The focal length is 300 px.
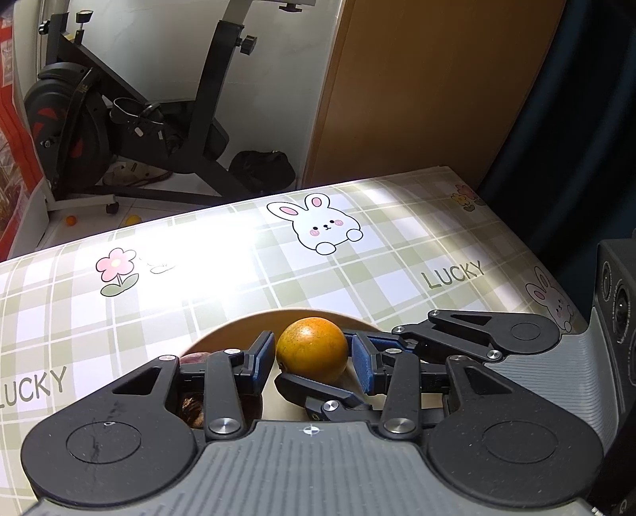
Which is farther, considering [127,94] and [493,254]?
[127,94]

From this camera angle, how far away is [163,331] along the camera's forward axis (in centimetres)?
18.8

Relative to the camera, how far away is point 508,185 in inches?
16.26

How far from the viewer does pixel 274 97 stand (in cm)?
93.0

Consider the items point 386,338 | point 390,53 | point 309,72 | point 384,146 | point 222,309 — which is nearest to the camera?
point 386,338

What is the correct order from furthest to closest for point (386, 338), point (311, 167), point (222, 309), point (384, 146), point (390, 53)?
point (311, 167), point (384, 146), point (390, 53), point (222, 309), point (386, 338)

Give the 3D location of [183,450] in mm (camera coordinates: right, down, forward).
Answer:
(-27, 39, 50)

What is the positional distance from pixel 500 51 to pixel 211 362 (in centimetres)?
48.3

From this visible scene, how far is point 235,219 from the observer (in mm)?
271

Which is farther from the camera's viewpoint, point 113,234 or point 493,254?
point 493,254

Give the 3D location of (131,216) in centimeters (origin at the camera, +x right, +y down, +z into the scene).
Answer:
(-60.1, -17.3, 85.2)

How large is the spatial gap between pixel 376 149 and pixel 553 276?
349mm

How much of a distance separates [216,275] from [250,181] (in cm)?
78.7

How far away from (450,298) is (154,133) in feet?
2.548

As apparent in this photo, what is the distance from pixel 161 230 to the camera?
0.247 meters

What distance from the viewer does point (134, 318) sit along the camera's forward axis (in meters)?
0.189

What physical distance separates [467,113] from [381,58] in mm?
158

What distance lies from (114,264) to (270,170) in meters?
0.843

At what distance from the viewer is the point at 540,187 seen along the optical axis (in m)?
0.360

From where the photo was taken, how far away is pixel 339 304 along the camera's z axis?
0.229 meters

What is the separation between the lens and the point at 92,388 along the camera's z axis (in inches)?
5.84

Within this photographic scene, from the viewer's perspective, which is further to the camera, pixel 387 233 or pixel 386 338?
pixel 387 233

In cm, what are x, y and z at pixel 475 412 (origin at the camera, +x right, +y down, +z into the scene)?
(4.0, 3.6, 5.9)
